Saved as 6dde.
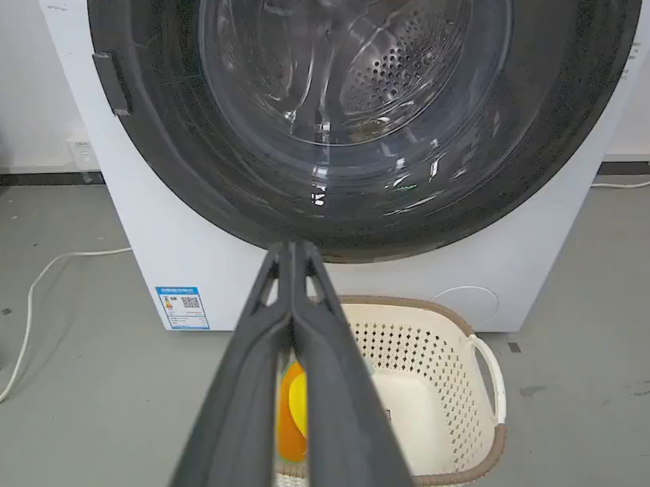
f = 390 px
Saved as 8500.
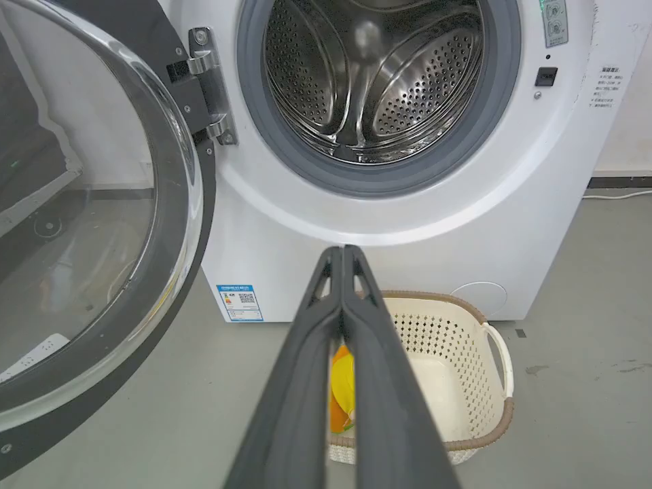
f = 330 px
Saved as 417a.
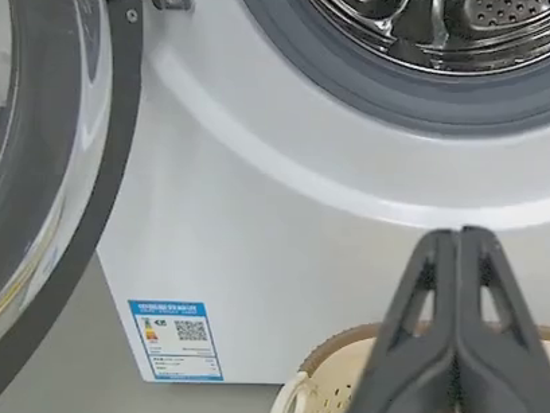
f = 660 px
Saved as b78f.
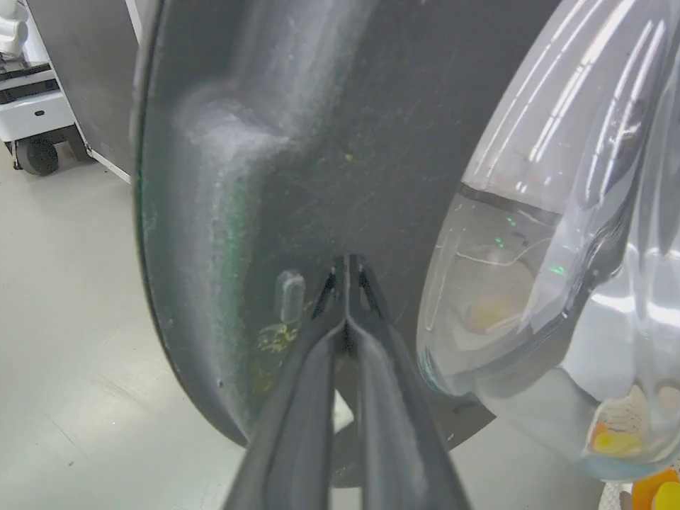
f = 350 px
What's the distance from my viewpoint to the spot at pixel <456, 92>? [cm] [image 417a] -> 49.3 centimetres
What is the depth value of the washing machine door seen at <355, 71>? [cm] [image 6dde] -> 42.9 centimetres
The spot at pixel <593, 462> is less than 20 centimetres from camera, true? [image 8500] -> no
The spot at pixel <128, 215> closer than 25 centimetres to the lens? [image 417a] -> no
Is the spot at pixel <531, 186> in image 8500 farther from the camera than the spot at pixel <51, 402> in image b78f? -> no
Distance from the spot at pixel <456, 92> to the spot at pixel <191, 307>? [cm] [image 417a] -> 31.2 centimetres
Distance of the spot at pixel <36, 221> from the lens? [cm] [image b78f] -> 127.5 centimetres
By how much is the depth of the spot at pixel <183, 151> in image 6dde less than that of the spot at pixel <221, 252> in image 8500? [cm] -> 15.8 centimetres
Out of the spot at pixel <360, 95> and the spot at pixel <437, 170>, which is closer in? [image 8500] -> the spot at pixel <437, 170>
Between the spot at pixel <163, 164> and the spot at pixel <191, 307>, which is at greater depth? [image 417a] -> the spot at pixel <191, 307>
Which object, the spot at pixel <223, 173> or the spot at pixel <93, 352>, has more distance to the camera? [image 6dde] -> the spot at pixel <93, 352>
